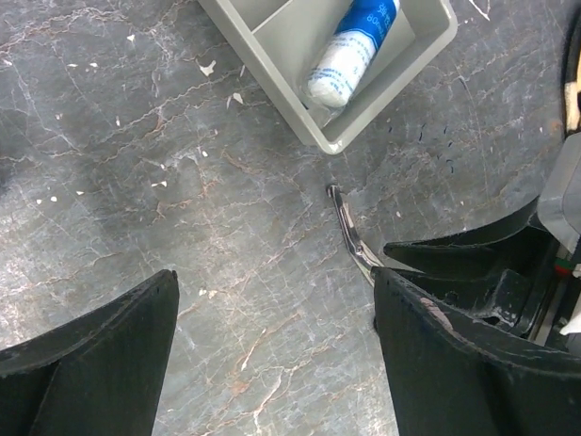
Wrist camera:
Along the approach vector, what's the offset from the TCP to the shallow grey divided tray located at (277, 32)? Reply in plain English.
Roughly 18.7 cm ahead of the tips.
Quick check: fingertips to the blue-and-white tube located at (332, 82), along the approach axis, how far? Reply in plain English.
The blue-and-white tube: 14.7 cm.
how much to nudge the hand left or right for the shallow grey divided tray
Reply in plain English.
0.2 cm to the right to line up with the shallow grey divided tray.
